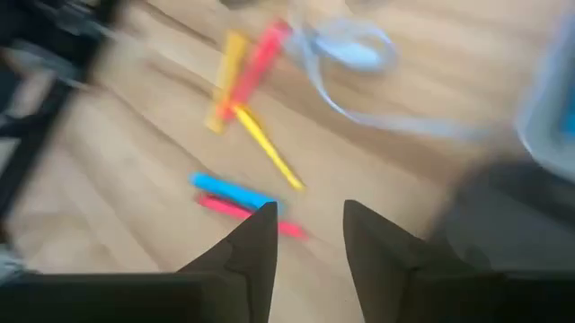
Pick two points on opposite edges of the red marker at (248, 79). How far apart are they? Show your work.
Real size ≈ 14.1 cm
Edge pixels: (224, 119), (284, 22)
Size in pixels = √((284 − 224)² + (119 − 22)²) = 114 px
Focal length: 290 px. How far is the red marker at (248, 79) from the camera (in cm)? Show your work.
Distance from the camera = focal length × real size ÷ size in pixels = 290 × 14.1 ÷ 114 = 35.9 cm
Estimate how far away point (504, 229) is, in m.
0.22
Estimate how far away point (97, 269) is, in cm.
40.9
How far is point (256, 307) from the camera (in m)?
0.06
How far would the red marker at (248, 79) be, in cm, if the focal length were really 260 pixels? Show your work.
Distance from the camera = focal length × real size ÷ size in pixels = 260 × 14.1 ÷ 114 = 32.2 cm
